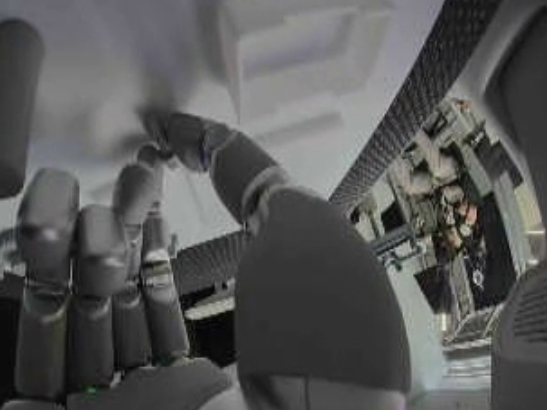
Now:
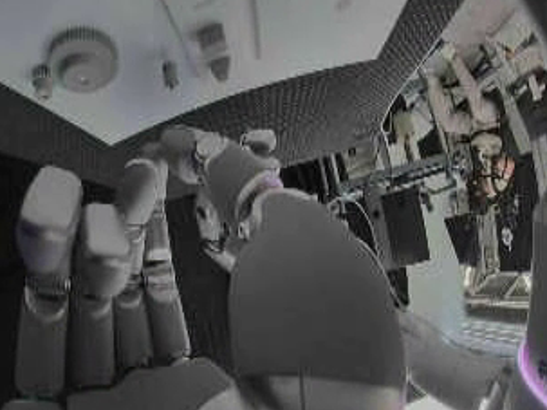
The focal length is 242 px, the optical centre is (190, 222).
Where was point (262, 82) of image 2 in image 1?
[213, 237]
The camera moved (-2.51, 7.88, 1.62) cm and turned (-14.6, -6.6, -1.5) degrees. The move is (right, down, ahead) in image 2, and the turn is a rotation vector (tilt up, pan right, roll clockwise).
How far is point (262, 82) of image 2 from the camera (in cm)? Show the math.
In image 1: (213, 237)
Lens distortion: too large to triangulate
Estimated depth ≈ 27.1 cm
